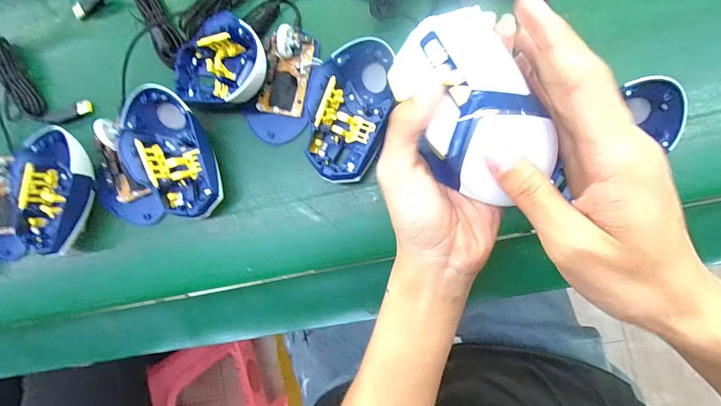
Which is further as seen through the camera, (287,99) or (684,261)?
(287,99)

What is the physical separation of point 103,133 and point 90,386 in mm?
493

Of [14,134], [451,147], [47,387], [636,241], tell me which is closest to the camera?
[636,241]

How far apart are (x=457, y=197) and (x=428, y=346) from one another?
103 millimetres

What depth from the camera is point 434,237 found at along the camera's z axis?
214 millimetres

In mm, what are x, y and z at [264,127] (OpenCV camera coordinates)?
(-94, -74, 340)

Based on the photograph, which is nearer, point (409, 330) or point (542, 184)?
point (542, 184)

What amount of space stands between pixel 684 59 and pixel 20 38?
2.141ft

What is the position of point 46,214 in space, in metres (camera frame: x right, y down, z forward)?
(-0.309, 0.011, 0.344)

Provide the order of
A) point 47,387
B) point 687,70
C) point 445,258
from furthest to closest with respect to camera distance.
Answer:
point 47,387
point 687,70
point 445,258

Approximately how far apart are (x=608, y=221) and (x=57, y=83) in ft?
1.662

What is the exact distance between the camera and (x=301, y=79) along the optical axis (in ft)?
1.084

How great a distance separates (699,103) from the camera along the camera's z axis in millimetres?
293

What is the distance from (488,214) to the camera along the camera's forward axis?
224 mm

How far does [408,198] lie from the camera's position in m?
0.211

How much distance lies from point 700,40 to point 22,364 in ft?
2.290

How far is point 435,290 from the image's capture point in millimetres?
226

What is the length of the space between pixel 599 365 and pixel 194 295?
1.279ft

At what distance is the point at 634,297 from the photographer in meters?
0.159

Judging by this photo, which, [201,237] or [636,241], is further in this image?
[201,237]

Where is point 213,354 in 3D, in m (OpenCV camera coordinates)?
(-0.358, 0.369, 0.852)

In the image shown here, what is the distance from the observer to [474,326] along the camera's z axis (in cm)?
38.6

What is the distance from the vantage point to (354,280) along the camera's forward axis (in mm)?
323
